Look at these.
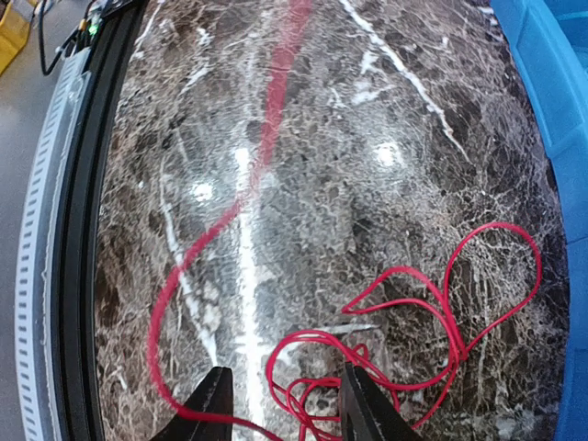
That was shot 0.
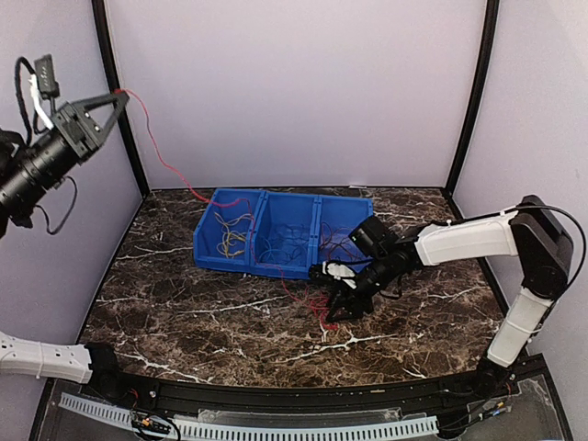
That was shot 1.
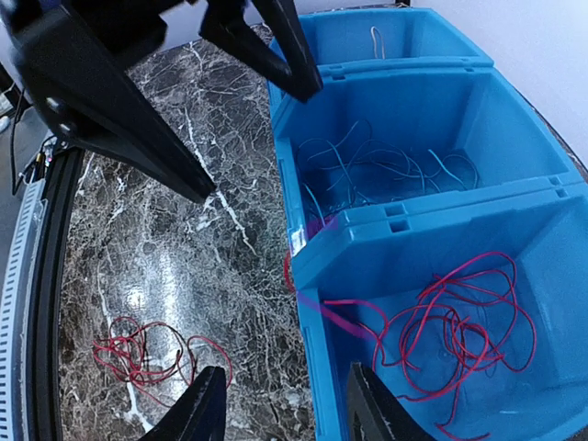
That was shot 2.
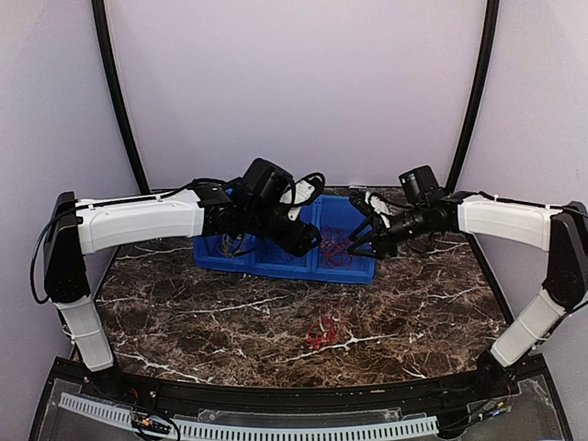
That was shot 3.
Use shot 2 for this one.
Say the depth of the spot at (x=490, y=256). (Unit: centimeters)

Depth: 22.2 centimetres.

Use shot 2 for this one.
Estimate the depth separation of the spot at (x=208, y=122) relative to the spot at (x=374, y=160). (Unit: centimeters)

Just about 8.0 centimetres.

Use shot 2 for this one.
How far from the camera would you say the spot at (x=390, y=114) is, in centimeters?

It's about 28.4 centimetres away.

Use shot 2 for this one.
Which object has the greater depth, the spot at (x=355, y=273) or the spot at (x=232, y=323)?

I'd go with the spot at (x=232, y=323).

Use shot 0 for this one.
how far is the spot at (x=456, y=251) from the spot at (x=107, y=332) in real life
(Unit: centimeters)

The distance is about 21.3 centimetres.

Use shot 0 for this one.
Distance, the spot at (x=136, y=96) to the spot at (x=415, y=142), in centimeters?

21.6 centimetres

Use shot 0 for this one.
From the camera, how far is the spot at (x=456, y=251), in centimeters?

That's 13.4 centimetres.

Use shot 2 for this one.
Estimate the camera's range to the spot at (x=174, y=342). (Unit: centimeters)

It's roughly 26.0 centimetres from the lens.

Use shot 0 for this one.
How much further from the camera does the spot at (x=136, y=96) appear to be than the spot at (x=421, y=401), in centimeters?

It's 10.7 centimetres farther away.

